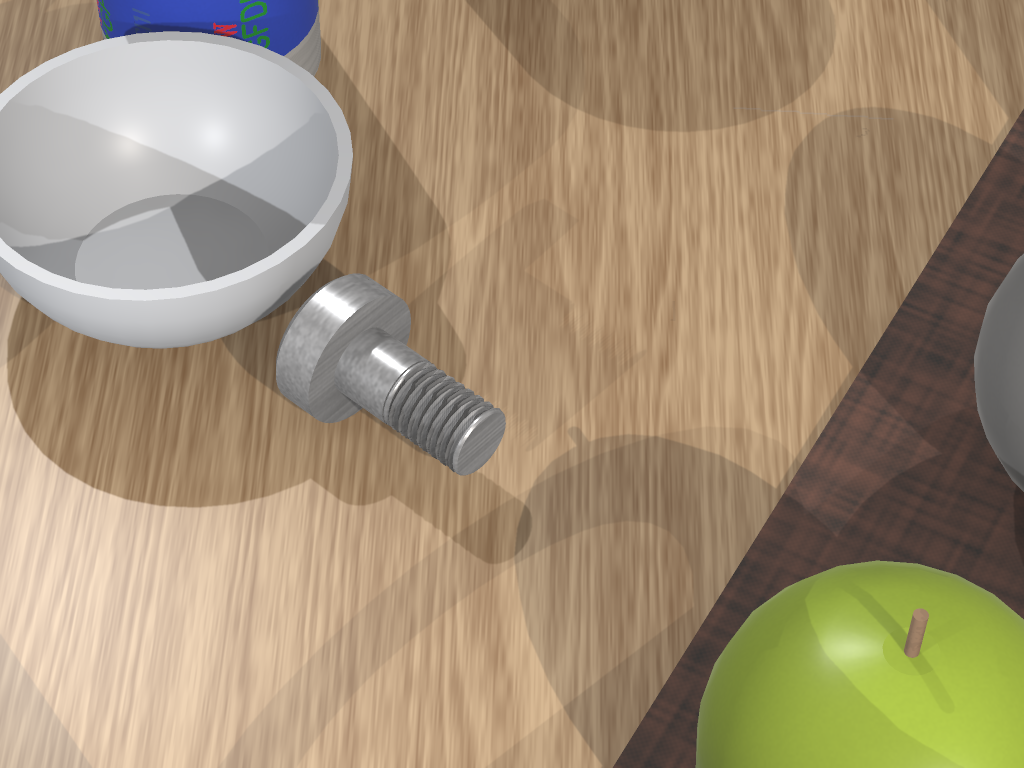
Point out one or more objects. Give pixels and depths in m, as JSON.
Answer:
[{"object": "bowl", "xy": [168, 186], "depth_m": 0.516}]

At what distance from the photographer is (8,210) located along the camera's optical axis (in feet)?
1.612

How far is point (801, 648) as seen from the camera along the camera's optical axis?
372 mm

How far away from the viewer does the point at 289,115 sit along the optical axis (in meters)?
0.504

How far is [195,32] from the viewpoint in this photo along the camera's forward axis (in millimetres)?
506

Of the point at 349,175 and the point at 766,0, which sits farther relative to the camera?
the point at 766,0

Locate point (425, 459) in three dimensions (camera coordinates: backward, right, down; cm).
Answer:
(-47.2, -1.8, 1.6)

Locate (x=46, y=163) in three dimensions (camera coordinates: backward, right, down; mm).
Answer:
(-504, -103, -49)

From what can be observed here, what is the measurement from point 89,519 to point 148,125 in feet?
0.333

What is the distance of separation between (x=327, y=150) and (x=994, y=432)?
0.511 feet

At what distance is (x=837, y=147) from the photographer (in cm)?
53.6

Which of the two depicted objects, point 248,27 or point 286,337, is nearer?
point 286,337

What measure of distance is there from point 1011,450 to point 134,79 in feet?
0.691

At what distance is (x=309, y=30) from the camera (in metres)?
0.537

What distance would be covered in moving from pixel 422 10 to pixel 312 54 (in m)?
0.037

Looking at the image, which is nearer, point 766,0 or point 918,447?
point 918,447

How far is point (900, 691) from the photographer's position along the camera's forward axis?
363 mm

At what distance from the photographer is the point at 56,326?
49.5cm
